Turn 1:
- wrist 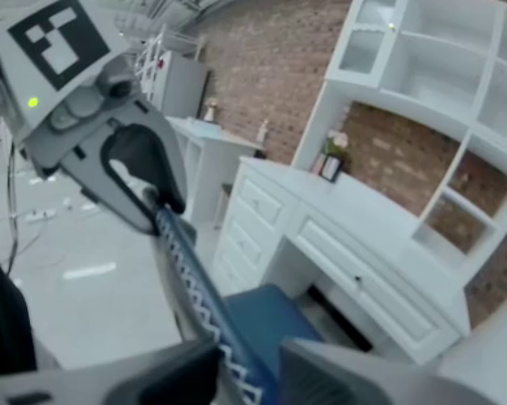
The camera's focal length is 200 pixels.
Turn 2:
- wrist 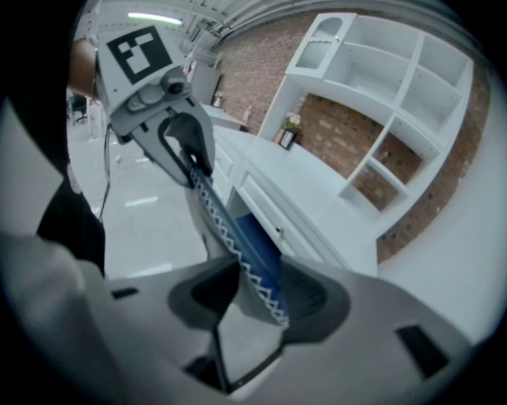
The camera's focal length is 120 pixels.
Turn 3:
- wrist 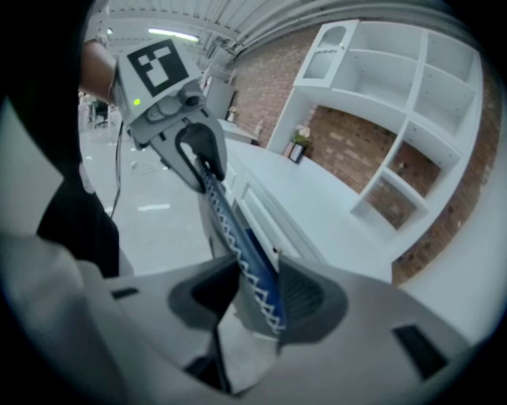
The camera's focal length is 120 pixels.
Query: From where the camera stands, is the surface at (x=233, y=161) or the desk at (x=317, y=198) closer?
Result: The desk at (x=317, y=198).
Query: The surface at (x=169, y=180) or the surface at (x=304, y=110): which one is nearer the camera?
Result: The surface at (x=304, y=110).
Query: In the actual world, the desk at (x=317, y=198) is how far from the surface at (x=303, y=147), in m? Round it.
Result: 0.6 m.
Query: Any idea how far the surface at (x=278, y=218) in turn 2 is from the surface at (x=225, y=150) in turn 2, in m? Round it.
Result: 0.4 m.
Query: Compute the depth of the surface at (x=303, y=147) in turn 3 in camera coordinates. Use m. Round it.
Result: 0.8 m.
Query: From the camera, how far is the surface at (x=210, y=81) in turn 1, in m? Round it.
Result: 2.5 m.
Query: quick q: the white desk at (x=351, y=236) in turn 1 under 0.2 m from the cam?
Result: No.
